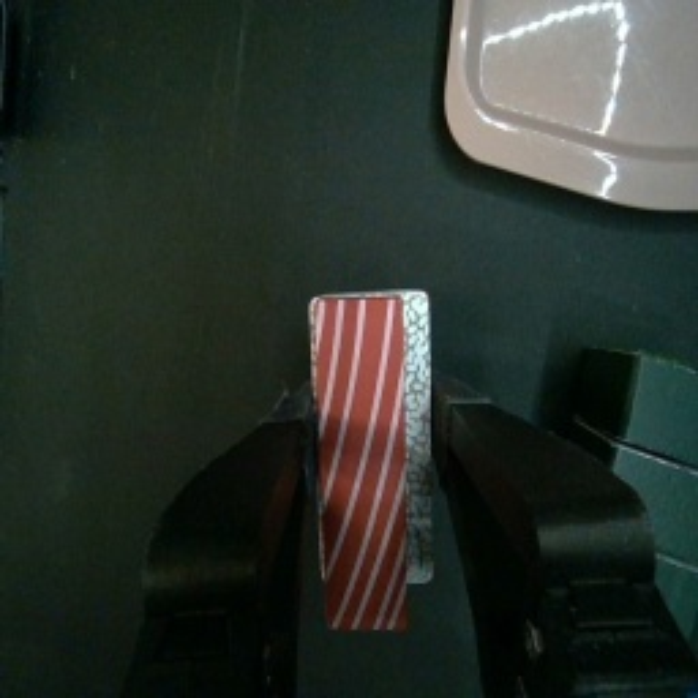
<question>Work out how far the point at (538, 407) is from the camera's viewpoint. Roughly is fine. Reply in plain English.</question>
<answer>From the lens, the point at (538, 407) is about 17 centimetres away.</answer>
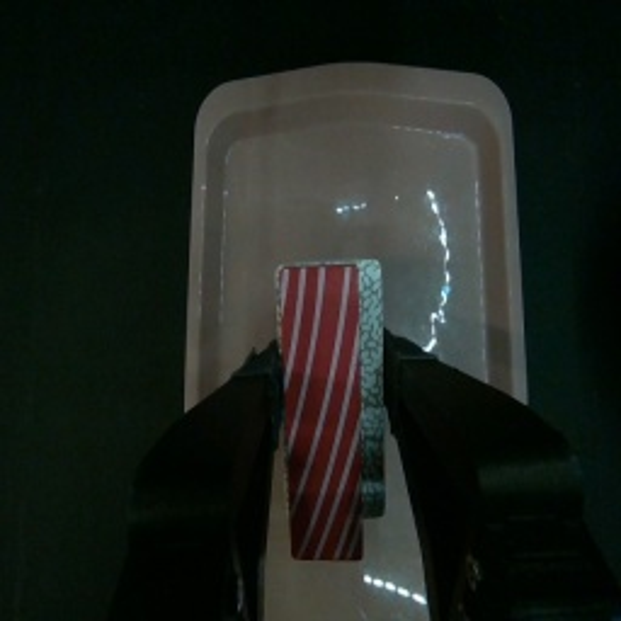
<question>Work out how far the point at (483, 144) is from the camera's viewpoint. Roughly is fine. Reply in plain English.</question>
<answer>From the lens, the point at (483, 144) is about 19 centimetres away.</answer>
